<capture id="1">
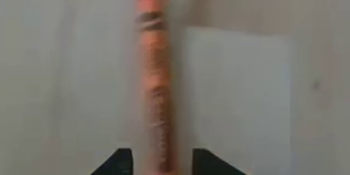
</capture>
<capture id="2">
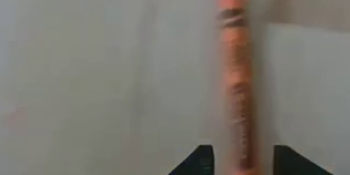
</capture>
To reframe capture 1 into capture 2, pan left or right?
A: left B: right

A

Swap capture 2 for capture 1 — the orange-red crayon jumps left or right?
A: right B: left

B

